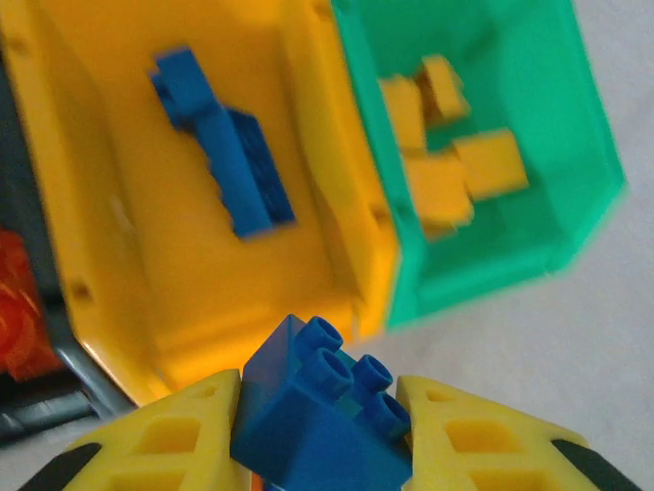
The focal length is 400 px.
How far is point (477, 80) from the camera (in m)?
0.25
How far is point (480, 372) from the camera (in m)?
0.25
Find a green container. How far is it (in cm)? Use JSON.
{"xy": [552, 205], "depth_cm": 22.0}
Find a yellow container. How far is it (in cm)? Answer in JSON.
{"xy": [183, 296], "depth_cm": 21.3}
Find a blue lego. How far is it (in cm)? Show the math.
Location: (308, 430)
Edges: (240, 403), (399, 403)
Size in the image = 399 - 240 = 159 px
Real size: about 3.0 cm
Depth = focal length * real size / size in the image = 400 * 3.0 / 159 = 7.5 cm
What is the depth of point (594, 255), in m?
0.27
